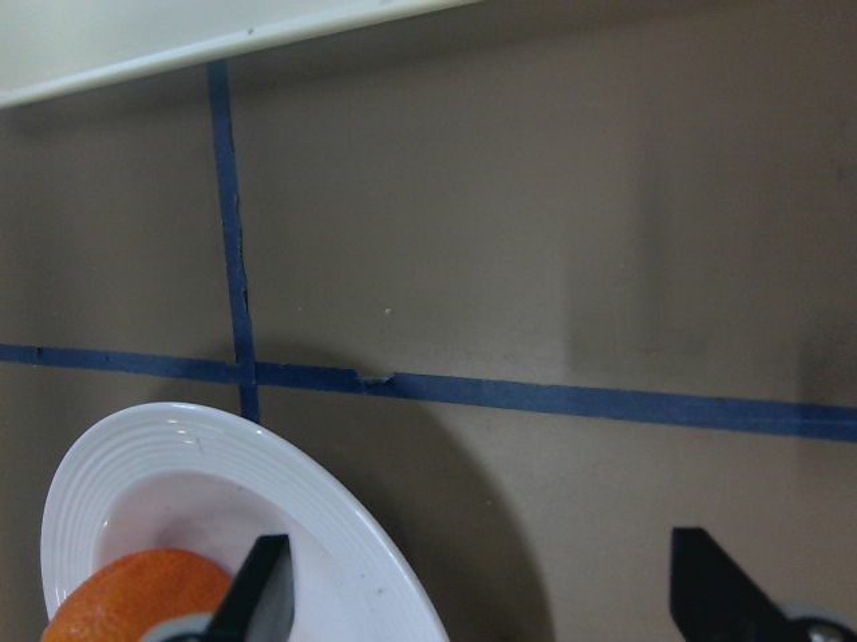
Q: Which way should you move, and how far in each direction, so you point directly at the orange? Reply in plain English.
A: The alignment correction needed for the orange in the gripper frame is 12.6 cm left and 6.1 cm down.
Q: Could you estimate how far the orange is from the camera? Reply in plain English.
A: The orange sits 25.2 cm from the camera.
